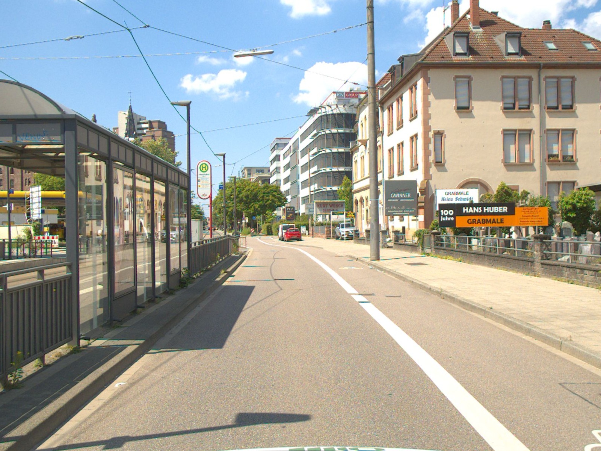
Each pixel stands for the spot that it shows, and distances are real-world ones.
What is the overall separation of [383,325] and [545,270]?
7648 millimetres

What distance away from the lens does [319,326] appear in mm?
9408

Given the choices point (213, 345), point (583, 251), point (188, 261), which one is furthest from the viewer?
point (583, 251)

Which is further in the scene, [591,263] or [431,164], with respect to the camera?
[431,164]

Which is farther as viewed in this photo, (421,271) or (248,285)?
(421,271)

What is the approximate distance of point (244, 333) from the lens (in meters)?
8.88

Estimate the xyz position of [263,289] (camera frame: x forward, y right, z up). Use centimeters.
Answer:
(1500, -92, -152)

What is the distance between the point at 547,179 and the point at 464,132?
6353 mm

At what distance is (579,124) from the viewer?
132 feet

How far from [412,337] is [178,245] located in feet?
22.8

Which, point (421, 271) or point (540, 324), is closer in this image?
point (540, 324)

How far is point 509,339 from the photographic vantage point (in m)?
8.27

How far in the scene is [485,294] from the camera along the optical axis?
12682 mm

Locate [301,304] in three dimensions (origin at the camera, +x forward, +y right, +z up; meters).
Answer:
(12.21, 0.02, -1.51)

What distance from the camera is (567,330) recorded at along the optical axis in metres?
8.32

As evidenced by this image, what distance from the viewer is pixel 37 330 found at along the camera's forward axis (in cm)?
599

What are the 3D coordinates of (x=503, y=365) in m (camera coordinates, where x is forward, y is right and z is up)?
(6.70, 2.25, -1.47)

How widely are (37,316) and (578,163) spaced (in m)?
40.6

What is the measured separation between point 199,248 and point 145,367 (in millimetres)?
10920

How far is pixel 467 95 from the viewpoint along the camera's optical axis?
3984cm

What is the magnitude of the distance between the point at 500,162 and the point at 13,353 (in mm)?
38153

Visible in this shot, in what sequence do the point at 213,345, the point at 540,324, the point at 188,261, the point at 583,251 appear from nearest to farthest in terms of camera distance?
1. the point at 213,345
2. the point at 540,324
3. the point at 188,261
4. the point at 583,251

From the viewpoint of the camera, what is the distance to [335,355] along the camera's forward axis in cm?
728
